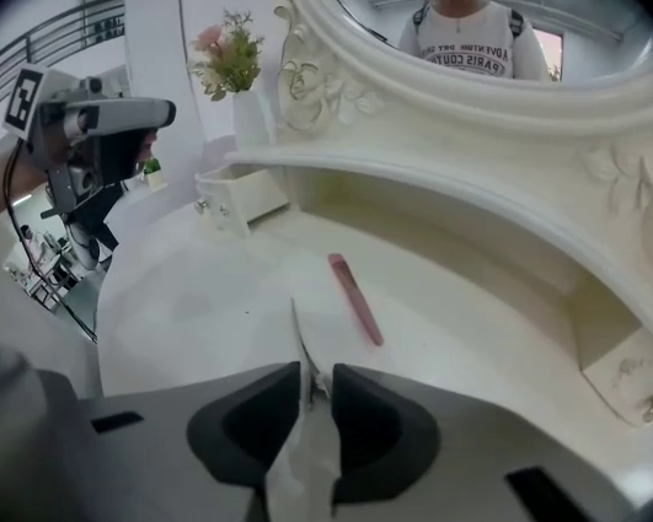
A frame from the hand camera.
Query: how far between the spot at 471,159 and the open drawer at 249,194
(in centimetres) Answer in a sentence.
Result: The 3D distance between the spot at 471,159 and the open drawer at 249,194 comes to 26.5 cm.
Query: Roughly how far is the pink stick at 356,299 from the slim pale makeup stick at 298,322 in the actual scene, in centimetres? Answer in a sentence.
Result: From the pink stick at 356,299 to the slim pale makeup stick at 298,322 it is 5.1 cm.
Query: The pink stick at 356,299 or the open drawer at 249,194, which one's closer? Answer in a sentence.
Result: Between the open drawer at 249,194 and the pink stick at 356,299, the lens is nearest to the pink stick.
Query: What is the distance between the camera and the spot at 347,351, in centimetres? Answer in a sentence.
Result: The distance from the camera to the spot at 347,351 is 11.8 cm.
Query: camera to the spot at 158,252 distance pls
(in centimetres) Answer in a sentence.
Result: Along the camera's viewing axis, the spot at 158,252 is 23.2 cm out.
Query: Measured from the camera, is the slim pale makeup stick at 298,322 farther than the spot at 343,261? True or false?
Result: False.
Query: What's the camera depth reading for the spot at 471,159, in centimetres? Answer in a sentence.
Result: The depth of the spot at 471,159 is 16.2 cm.
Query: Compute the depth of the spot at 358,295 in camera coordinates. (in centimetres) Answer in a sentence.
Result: The spot at 358,295 lies at roughly 15.5 cm from the camera.
